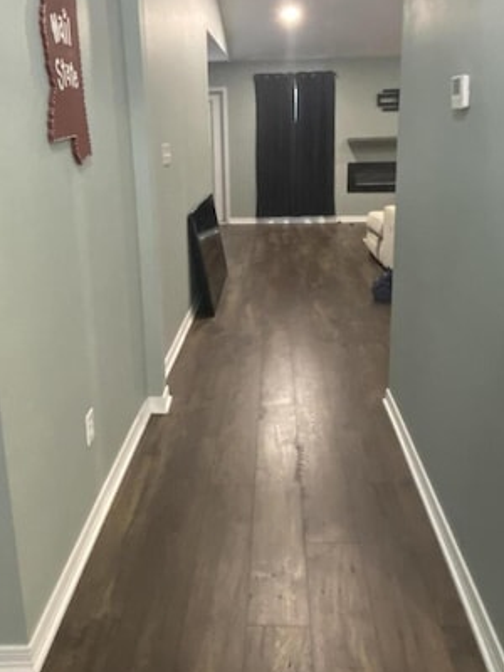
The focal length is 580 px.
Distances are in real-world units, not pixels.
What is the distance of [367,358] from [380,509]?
1.40 metres

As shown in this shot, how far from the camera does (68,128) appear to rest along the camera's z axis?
1691 mm

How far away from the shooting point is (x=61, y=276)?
1.76 m

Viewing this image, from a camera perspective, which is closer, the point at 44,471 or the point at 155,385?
the point at 44,471

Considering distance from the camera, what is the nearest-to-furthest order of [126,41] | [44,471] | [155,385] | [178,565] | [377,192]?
[44,471] → [178,565] → [126,41] → [155,385] → [377,192]

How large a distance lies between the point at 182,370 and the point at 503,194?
2325mm

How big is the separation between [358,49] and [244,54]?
1537 millimetres

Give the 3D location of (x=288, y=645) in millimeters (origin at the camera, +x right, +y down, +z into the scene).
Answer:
(95, 819, 1717)

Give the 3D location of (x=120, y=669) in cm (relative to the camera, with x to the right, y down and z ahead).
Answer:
(-35, 85, 166)

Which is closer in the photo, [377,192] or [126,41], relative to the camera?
[126,41]

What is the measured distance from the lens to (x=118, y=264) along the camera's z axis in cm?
238

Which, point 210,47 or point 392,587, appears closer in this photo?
point 392,587

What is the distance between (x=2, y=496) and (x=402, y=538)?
1315 mm

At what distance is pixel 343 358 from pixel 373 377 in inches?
11.7

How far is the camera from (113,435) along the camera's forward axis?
2377mm

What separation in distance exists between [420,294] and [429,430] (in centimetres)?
51

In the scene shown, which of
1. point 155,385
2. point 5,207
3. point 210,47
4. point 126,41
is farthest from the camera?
point 210,47

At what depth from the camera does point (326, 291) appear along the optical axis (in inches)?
192

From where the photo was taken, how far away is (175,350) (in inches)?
142

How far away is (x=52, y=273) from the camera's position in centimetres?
169

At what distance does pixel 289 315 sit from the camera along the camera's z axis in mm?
4314

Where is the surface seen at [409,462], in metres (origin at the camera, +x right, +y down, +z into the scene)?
(0.64, 0.49, 2.49)

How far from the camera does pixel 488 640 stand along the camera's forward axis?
1.67m
